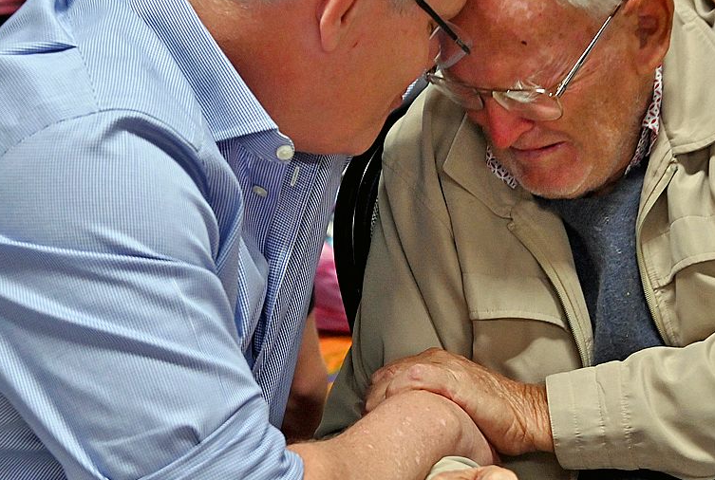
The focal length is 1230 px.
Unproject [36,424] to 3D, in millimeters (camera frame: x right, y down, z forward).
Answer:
(-297, 171, 1160)

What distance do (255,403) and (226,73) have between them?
14.1 inches

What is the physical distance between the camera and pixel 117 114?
3.89 ft

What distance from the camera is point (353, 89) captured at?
138cm

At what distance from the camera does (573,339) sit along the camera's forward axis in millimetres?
1689

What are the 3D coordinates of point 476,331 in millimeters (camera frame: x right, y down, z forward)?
(167, 129, 1721)

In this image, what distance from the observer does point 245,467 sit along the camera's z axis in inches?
44.2

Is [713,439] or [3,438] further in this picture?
[713,439]

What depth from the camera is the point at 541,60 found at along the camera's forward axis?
1559 mm

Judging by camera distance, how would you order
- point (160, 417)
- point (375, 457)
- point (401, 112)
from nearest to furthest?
point (160, 417)
point (375, 457)
point (401, 112)

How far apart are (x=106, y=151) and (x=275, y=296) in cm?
37

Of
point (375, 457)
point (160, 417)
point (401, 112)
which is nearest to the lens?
point (160, 417)

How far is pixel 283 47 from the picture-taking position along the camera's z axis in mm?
1323

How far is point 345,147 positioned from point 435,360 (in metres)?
0.35

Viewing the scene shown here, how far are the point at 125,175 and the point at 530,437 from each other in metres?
0.68

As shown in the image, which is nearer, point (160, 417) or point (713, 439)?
point (160, 417)

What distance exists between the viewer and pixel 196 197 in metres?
1.19

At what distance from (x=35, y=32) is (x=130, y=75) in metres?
0.16

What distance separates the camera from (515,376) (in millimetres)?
1712

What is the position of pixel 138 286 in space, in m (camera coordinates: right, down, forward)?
(-0.20, 0.04, 1.12)

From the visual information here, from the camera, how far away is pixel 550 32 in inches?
60.9

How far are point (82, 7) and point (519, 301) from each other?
2.30 feet

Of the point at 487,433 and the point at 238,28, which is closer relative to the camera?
the point at 238,28
